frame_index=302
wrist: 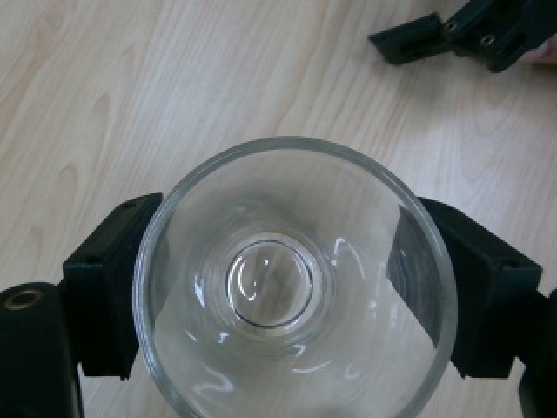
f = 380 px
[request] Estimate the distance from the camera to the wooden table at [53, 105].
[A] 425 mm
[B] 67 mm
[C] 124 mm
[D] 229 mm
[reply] [D] 229 mm
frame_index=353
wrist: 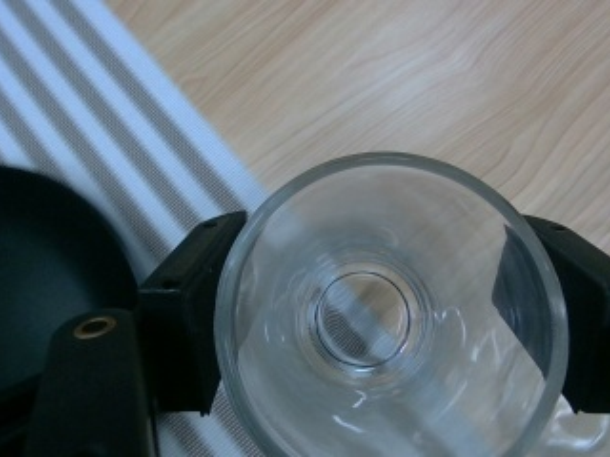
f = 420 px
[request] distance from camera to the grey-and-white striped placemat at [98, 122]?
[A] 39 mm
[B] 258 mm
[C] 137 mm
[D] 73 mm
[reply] [B] 258 mm
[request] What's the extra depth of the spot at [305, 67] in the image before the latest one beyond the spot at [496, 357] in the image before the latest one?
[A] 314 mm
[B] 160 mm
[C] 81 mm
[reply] [B] 160 mm
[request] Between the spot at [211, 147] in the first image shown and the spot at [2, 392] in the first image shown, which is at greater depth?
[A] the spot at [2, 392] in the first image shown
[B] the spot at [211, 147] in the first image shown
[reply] [B] the spot at [211, 147] in the first image shown
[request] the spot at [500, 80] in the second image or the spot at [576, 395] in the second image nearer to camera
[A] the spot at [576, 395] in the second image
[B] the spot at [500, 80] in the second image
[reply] [A] the spot at [576, 395] in the second image
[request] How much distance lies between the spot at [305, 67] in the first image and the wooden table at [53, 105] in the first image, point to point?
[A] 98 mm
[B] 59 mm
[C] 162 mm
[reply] [C] 162 mm
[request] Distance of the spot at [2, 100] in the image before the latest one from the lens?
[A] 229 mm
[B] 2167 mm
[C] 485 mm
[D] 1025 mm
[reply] [A] 229 mm
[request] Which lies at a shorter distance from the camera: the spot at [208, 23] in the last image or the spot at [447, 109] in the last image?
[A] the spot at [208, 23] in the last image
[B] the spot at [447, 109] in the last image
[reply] [B] the spot at [447, 109] in the last image
